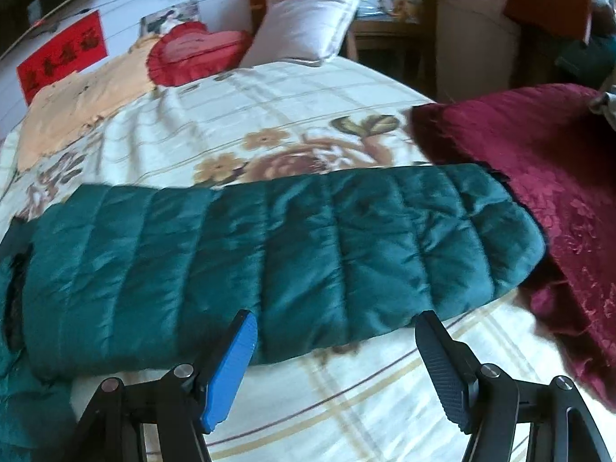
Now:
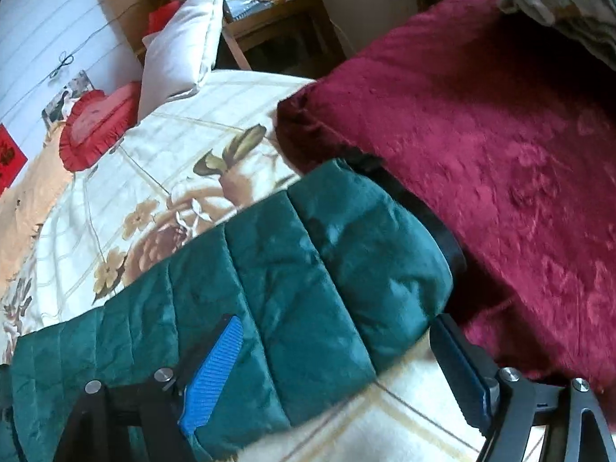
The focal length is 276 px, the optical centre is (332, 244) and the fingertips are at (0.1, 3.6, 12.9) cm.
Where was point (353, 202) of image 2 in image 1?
[493, 193]
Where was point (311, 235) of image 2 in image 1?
[463, 202]
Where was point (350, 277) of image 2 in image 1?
[489, 233]
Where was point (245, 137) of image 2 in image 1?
[381, 119]
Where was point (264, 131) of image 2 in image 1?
[398, 123]
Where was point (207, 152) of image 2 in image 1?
[344, 116]
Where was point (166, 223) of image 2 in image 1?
[301, 152]
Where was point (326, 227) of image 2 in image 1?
[474, 201]
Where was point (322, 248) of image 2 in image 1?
[469, 212]
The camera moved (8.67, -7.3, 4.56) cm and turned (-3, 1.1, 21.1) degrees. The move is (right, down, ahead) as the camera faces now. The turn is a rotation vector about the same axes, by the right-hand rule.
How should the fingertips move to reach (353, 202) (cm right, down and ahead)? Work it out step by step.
In image 1: (493, 193)
Lens distortion: too large to triangulate
Depth by eye ≈ 14.5 cm
Right of the camera = (x - centre x) · depth / focal length = (353 - 332) · 14.5 / 276 = 1.1 cm
Down from the camera = (y - centre y) · depth / focal length = (202 - 244) · 14.5 / 276 = -2.2 cm
From the fingertips = (right, down, depth) - fingertips = (1.1, -2.2, 14.5) - (0.1, 3.6, 12.9) = (1.0, -5.8, 1.6) cm
Would the fingertips close on that exact spot? no
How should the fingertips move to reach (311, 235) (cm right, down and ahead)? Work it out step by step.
In image 1: (463, 202)
Lens distortion: too large to triangulate
Depth by eye ≈ 14.4 cm
Right of the camera = (x - centre x) · depth / focal length = (311 - 332) · 14.4 / 276 = -1.1 cm
Down from the camera = (y - centre y) · depth / focal length = (235 - 244) · 14.4 / 276 = -0.5 cm
From the fingertips = (right, down, depth) - fingertips = (-1.1, -0.5, 14.4) - (0.1, 3.6, 12.9) = (-1.2, -4.1, 1.5) cm
Would the fingertips close on that exact spot? no
